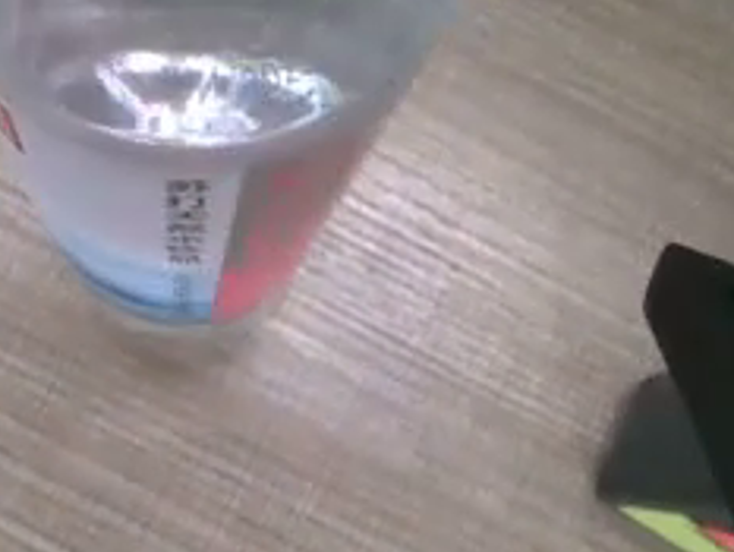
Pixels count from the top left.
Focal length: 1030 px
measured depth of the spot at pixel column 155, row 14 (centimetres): 9.5
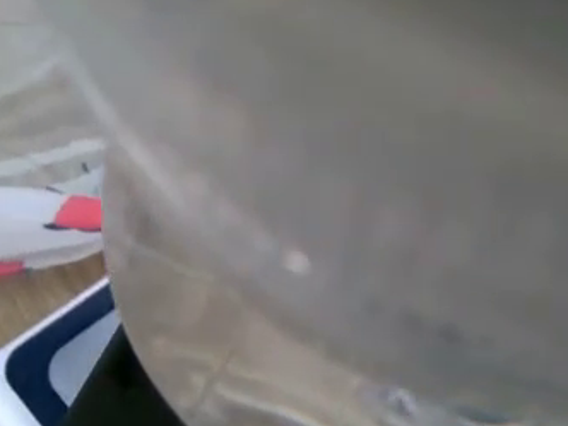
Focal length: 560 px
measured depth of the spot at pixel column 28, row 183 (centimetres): 26.6
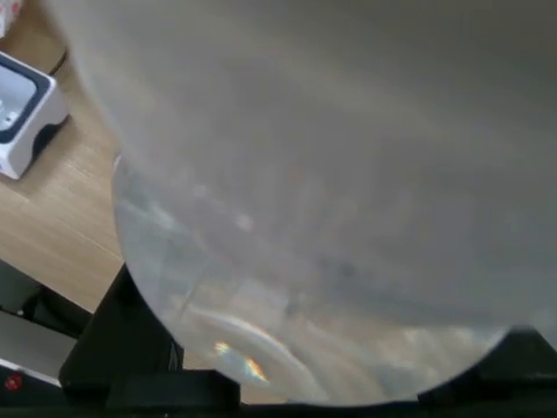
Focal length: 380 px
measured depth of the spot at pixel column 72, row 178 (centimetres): 44.8
